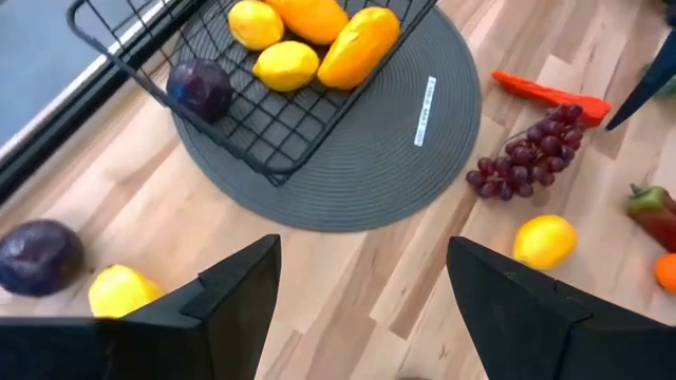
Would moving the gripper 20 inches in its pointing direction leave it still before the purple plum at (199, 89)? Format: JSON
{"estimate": false}
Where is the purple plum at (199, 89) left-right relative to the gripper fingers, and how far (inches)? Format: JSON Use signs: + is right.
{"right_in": -6}
